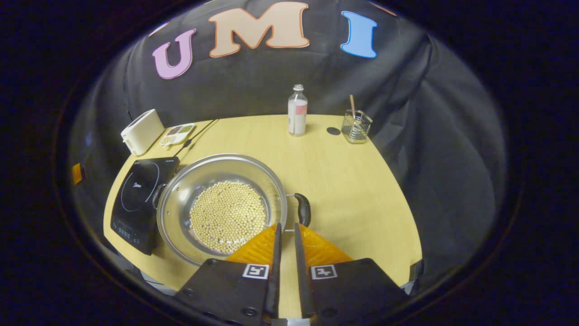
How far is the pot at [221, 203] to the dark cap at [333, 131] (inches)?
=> 19in
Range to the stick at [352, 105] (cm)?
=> 43cm
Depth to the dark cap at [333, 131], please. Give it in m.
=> 0.54m
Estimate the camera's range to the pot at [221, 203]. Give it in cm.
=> 30cm
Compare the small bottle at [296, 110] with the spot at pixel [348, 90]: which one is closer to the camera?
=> the small bottle at [296, 110]
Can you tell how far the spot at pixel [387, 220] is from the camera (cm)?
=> 28cm
